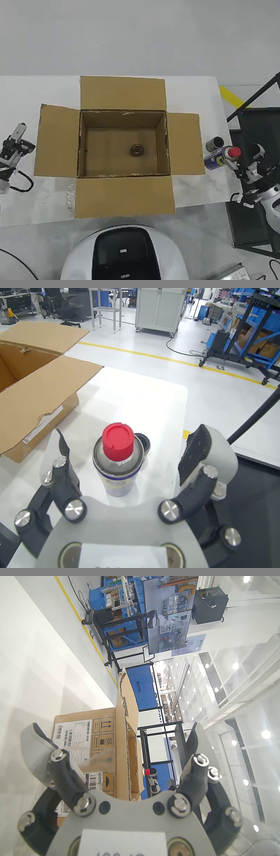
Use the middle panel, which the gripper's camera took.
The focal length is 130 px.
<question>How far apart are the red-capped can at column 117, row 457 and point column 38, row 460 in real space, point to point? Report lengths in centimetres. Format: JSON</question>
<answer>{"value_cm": 27.3}</answer>
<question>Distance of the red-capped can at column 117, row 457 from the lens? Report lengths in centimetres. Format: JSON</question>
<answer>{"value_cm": 12.8}</answer>
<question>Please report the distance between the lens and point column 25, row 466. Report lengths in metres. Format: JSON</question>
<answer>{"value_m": 0.267}</answer>
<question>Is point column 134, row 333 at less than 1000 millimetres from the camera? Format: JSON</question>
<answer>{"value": false}</answer>
